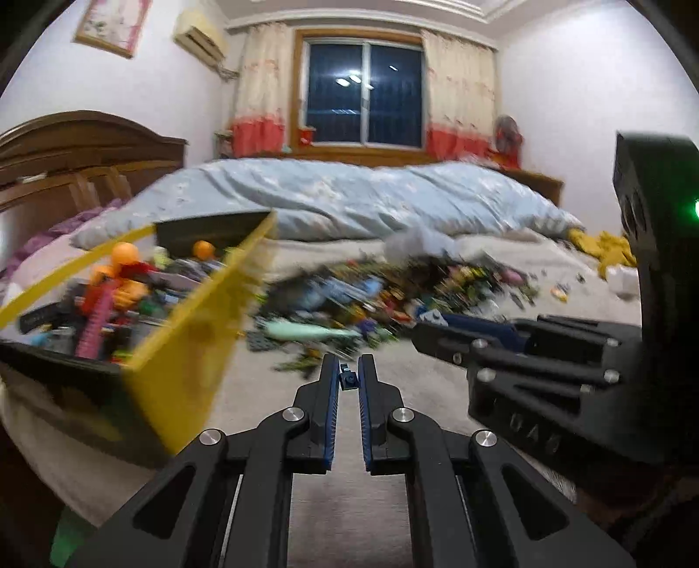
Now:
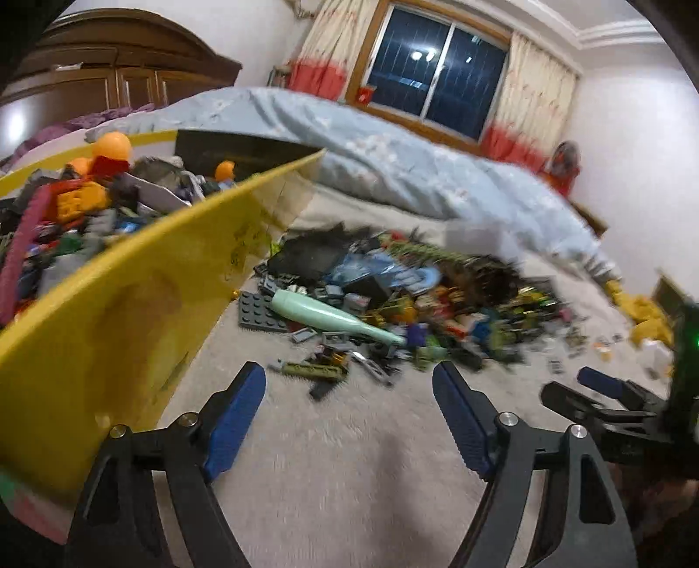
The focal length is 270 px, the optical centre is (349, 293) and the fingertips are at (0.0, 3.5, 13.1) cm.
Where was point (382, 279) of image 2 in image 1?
[334, 298]
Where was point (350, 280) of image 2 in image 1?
[314, 304]
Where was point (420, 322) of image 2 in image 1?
[369, 318]
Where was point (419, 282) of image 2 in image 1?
[363, 293]
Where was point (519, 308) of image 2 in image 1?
[458, 286]
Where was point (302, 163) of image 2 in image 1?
[267, 229]
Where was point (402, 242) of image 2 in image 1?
[355, 266]
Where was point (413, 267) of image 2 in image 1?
[355, 283]
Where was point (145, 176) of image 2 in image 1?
[159, 269]
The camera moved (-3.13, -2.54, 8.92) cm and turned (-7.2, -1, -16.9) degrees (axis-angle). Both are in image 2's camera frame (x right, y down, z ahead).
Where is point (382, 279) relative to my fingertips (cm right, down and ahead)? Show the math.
Same point in image 1: (334, 298)
Lens distortion: small
Corrected for the turn = (334, 298) rotated by (7.2, 1, 16.9) degrees = (343, 261)
Parallax in x = 343 − 382 = -39 px
Pixels from centre = 343 − 349 = -6 px
Depth = (focal length × move right − pixels from centre × move ahead) ÷ parallax = (270 × (-3.13) − (-6) × 8.92) ÷ (-39) = (-845.1 − (-53.52)) ÷ (-39) = -791.58 ÷ (-39) = 20.3 cm
Right of the camera = (x − centre x) × depth ÷ focal length = (382 − 349) × 20.3 ÷ 270 = 2.5 cm
Down from the camera = (y − centre y) × depth ÷ focal length = (279 − 293) × 20.3 ÷ 270 = -1.1 cm
Offset = (right, down, depth) − fingertips = (2.5, -1.1, 20.3) − (0.0, 3.5, 13.1) = (2.5, -4.6, 7.2) cm
Would closing now pinch that exact spot? no
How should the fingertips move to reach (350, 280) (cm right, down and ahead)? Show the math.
Same point in image 1: (314, 304)
Lens distortion: small
Corrected for the turn = (314, 304) rotated by (7.2, 1, 16.9) degrees = (322, 260)
Parallax in x = 322 − 350 = -28 px
Pixels from centre = 322 − 349 = -27 px
Depth = (focal length × move right − pixels from centre × move ahead) ÷ parallax = (270 × (-3.13) − (-27) × 8.92) ÷ (-28) = (-845.1 − (-240.84)) ÷ (-28) = -604.26 ÷ (-28) = 21.6 cm
Right of the camera = (x − centre x) × depth ÷ focal length = (350 − 349) × 21.6 ÷ 270 = 0.1 cm
Down from the camera = (y − centre y) × depth ÷ focal length = (280 − 293) × 21.6 ÷ 270 = -1.0 cm
Offset = (right, down, depth) − fingertips = (0.1, -1.0, 21.6) − (0.0, 3.5, 13.1) = (0.1, -4.5, 8.5) cm
Would closing now pinch that exact spot? no
